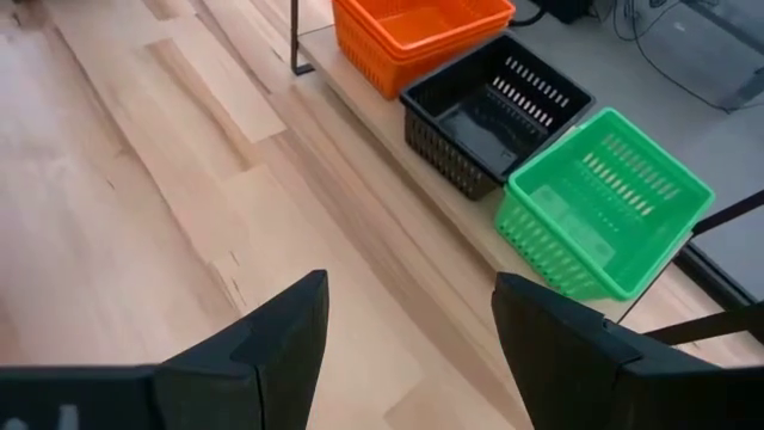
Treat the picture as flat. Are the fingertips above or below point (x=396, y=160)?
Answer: below
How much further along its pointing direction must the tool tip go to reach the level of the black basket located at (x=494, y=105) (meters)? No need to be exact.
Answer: 0.32 meters
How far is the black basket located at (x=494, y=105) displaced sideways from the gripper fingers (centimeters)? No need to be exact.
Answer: right by 11 centimeters
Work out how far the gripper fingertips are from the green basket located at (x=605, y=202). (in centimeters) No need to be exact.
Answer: 33 centimeters
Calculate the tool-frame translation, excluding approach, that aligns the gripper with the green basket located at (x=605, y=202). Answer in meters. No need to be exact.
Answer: right by 0.20 meters / down by 0.06 meters
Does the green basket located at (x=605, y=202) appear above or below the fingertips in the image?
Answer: above
